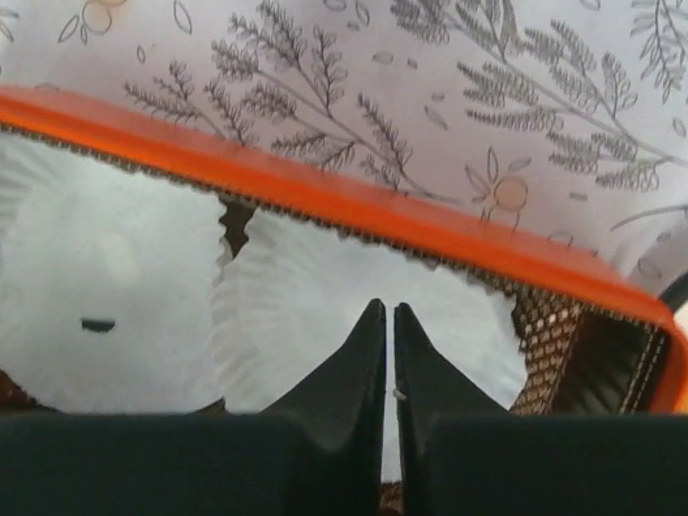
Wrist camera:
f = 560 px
farther one between the surface at x=321, y=239 and the surface at x=610, y=382: The surface at x=321, y=239.
farther one between the surface at x=321, y=283 and the surface at x=358, y=405: The surface at x=321, y=283.
farther one between the surface at x=409, y=206 and the surface at x=674, y=271: The surface at x=674, y=271.
distance camera to the surface at x=448, y=57: 16.4cm.
3D dist the surface at x=358, y=405 to the surface at x=321, y=283: 9.4cm.
true distance the surface at x=610, y=382 to the surface at x=674, y=271: 4.7cm.
